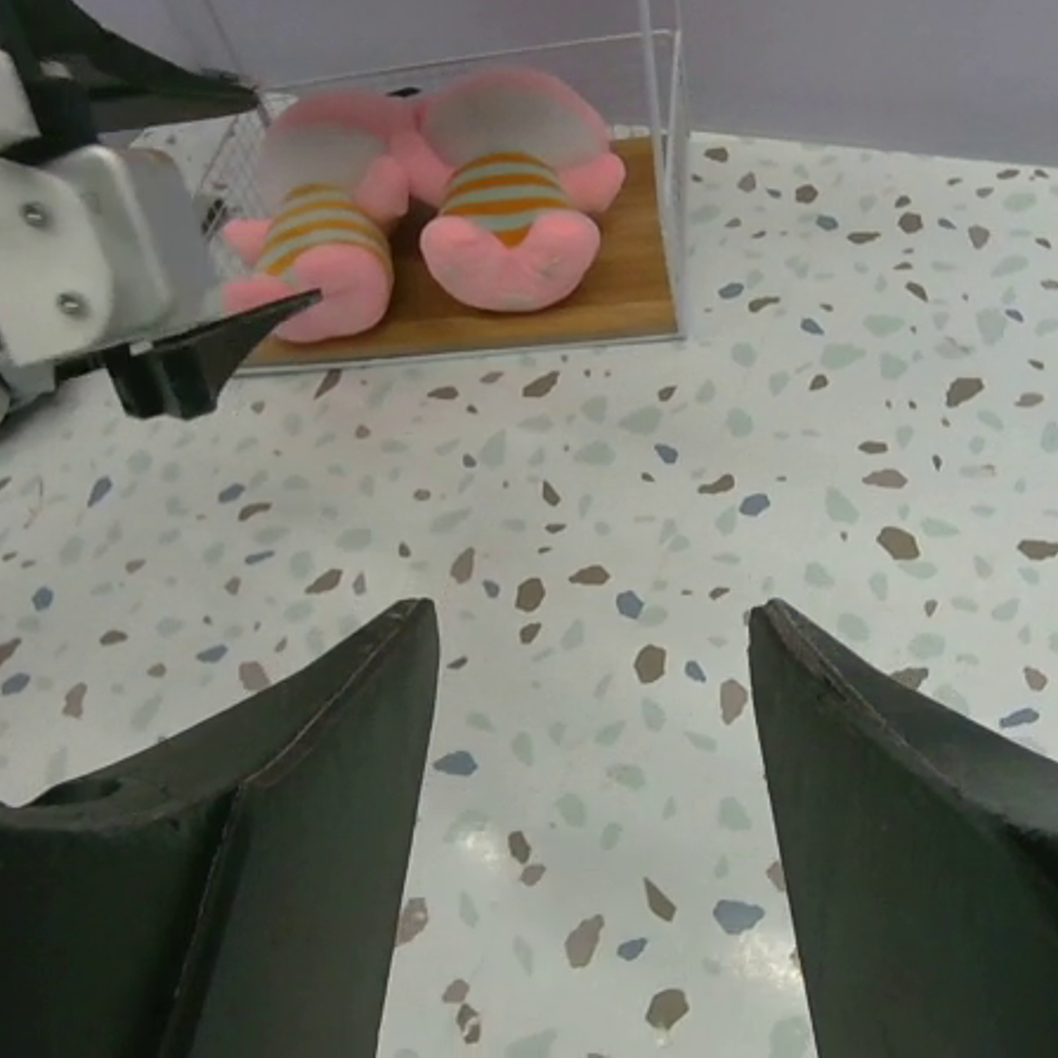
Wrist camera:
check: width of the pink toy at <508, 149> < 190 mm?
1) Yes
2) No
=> 1) Yes
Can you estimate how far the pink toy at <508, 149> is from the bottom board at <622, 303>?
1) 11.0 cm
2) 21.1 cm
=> 1) 11.0 cm
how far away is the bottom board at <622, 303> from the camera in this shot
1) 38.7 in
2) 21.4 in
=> 2) 21.4 in
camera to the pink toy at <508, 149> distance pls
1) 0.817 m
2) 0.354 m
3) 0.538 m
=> 3) 0.538 m
